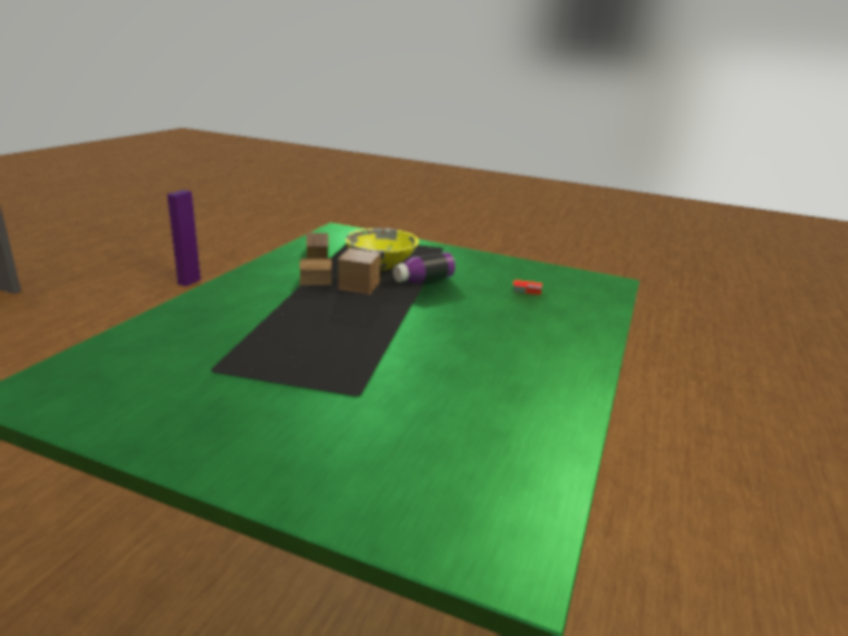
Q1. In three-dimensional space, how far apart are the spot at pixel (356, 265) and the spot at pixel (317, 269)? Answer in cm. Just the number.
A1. 7.9

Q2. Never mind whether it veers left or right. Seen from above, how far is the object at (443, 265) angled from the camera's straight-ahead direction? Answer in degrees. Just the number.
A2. 56

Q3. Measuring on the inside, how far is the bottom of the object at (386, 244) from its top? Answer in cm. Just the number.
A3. 5.0

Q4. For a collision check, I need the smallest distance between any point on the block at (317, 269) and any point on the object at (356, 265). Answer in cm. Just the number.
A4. 1.9

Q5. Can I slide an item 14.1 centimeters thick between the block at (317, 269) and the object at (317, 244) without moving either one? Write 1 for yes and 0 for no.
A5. 0

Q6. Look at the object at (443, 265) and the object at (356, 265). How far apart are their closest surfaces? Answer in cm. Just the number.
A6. 2.6

